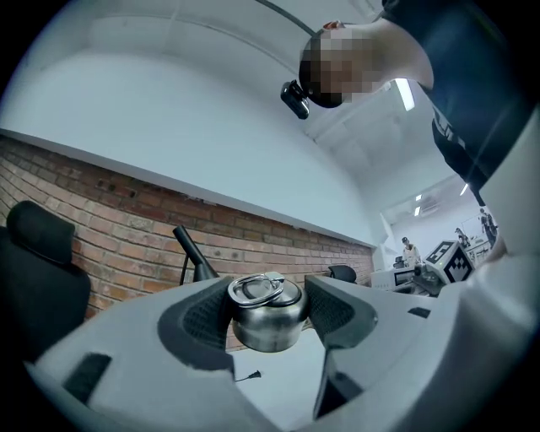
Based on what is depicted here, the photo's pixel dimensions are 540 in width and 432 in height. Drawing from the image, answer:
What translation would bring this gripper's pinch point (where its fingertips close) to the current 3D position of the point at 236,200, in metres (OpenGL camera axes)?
(-0.163, 0.125, -0.468)

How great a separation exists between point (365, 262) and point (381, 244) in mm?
739

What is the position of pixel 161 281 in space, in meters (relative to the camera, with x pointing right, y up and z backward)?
(-0.423, -0.257, -0.374)

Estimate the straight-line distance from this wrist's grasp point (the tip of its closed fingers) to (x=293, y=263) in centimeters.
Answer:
75.6

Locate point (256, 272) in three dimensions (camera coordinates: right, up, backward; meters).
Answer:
(-0.073, -0.301, -0.631)

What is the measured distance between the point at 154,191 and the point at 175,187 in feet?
0.42

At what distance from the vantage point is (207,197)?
1.791 ft

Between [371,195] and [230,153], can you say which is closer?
[230,153]

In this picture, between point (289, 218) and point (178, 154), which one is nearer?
point (178, 154)

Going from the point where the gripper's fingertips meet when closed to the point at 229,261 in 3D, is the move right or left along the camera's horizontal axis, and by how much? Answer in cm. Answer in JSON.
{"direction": "left", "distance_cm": 20.4}

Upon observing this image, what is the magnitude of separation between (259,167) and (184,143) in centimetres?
42.9

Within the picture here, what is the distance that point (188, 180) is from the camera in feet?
1.49

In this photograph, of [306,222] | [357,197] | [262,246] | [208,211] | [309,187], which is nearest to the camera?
[208,211]

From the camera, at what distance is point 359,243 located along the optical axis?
4.923 ft

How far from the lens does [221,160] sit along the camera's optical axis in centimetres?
59.3

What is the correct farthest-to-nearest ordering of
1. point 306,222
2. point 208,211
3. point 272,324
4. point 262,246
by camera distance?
1. point 306,222
2. point 262,246
3. point 208,211
4. point 272,324

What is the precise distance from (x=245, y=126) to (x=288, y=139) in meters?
0.51

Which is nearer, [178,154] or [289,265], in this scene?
[178,154]

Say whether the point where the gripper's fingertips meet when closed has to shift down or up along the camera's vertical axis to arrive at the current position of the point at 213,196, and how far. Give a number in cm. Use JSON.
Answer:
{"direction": "up", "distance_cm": 14.1}

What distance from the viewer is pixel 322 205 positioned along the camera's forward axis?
1047mm

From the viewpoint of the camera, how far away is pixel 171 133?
46.7cm

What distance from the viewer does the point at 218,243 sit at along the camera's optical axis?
1.897 feet

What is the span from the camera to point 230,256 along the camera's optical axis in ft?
1.93

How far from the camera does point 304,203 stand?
2.889 feet

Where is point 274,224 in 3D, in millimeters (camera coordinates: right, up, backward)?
(30, -60, -829)

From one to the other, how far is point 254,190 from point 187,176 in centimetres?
32.1

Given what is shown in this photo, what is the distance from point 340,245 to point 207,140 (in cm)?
151.5
